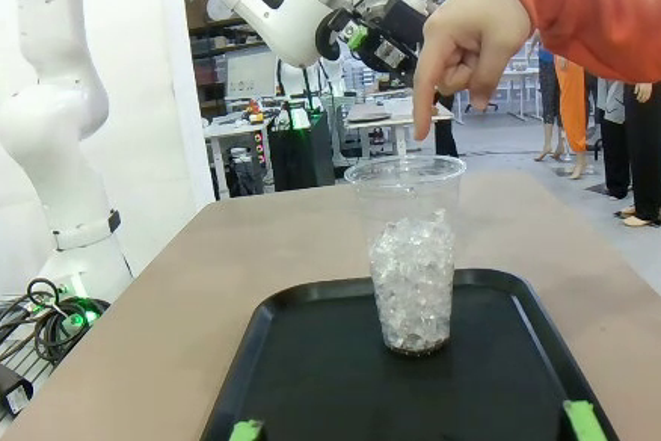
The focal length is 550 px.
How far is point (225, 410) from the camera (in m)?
0.37
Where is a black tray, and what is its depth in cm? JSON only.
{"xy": [352, 413], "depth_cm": 36.0}
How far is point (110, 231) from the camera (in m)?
0.84
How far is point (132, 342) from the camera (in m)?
0.51
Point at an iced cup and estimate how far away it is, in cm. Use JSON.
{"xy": [406, 194], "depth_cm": 38.0}
